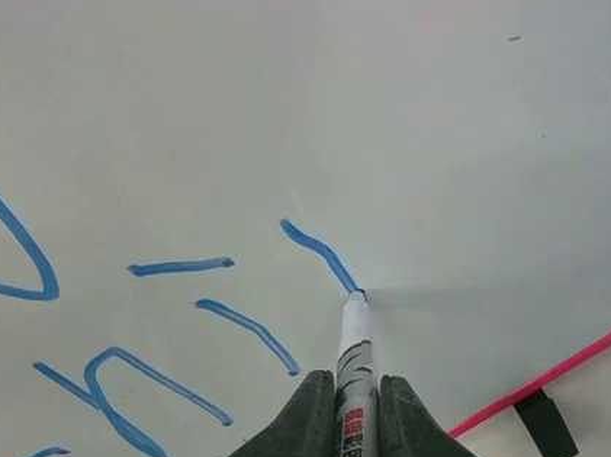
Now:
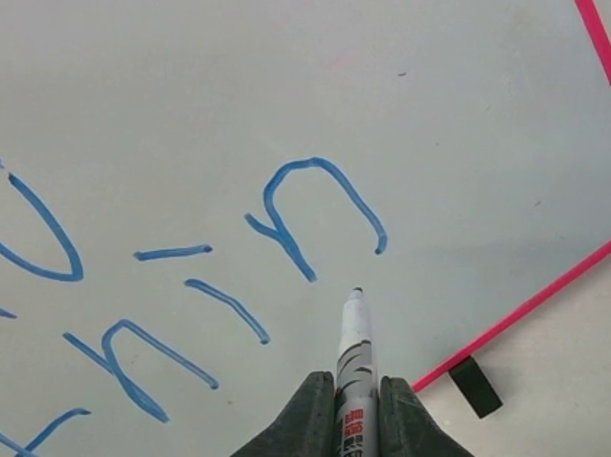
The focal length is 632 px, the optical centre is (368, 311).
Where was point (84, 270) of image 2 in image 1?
[60, 286]
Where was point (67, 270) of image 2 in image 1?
[36, 286]
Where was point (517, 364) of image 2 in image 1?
[597, 403]
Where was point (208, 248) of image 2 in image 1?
[228, 262]
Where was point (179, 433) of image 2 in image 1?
out of view
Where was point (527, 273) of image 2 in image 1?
out of view
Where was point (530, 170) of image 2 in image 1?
out of view
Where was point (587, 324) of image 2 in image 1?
out of view
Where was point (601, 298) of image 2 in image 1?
out of view
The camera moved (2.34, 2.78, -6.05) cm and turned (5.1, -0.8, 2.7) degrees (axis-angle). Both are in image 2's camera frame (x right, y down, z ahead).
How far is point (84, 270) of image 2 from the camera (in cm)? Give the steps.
Same point in image 1: (60, 286)
Lens distortion: small
Corrected for the turn = (60, 286) rotated by (-5.1, 0.8, -2.7) degrees = (71, 357)
Shift in y = 357 - 270 = 87 px
Pixels from centre = 357 - 311 = 46 px
Depth = (focal length * move down - pixels from centre * move ahead) / shift = (632 * 2.78 - 46 * (-6.05)) / 87 = (1756.96 - (-278.3)) / 87 = 2035.26 / 87 = 23.4 cm
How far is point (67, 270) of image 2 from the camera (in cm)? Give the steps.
Same point in image 1: (36, 286)
Lens distortion: small
Corrected for the turn = (36, 286) rotated by (-5.1, 0.8, -2.7) degrees = (47, 358)
Shift in y = 358 - 270 = 88 px
Pixels from centre = 358 - 311 = 47 px
Depth = (focal length * move down - pixels from centre * move ahead) / shift = (632 * 2.78 - 47 * (-6.05)) / 88 = (1756.96 - (-284.35)) / 88 = 2041.31 / 88 = 23.2 cm
